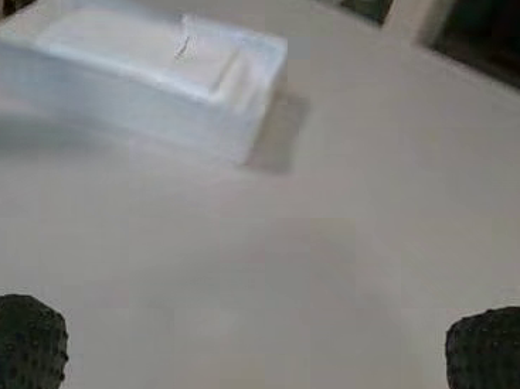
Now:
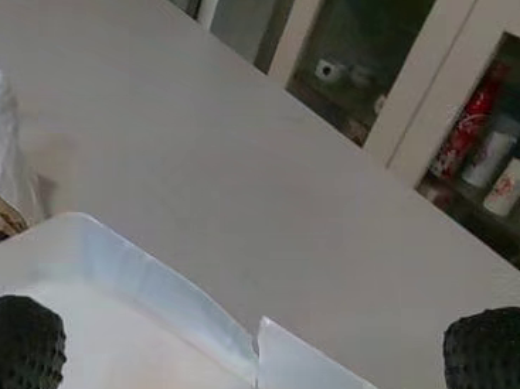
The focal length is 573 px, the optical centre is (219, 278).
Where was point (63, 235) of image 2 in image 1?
out of view
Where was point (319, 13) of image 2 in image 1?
out of view
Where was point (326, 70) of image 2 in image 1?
out of view
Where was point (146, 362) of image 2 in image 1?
[140, 31]
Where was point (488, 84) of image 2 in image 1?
out of view
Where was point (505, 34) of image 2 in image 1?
out of view
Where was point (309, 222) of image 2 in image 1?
out of view
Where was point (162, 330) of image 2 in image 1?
[140, 21]
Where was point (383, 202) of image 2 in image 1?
out of view
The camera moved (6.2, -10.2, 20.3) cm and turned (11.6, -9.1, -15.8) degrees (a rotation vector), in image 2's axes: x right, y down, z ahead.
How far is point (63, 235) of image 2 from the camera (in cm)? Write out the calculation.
In image 1: out of view, so can't triangulate
Depth ≈ 19.9 cm
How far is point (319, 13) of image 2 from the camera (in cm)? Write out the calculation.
In image 1: out of view, so can't triangulate
Depth ≈ 109.5 cm
